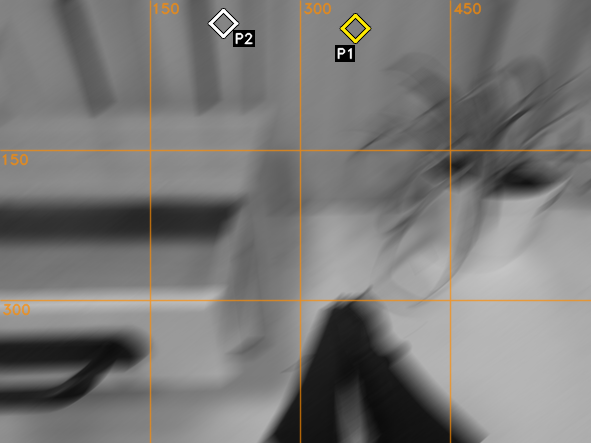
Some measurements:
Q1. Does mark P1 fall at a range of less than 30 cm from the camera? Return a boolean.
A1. false

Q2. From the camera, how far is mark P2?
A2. I'd estimate 51.0 cm.

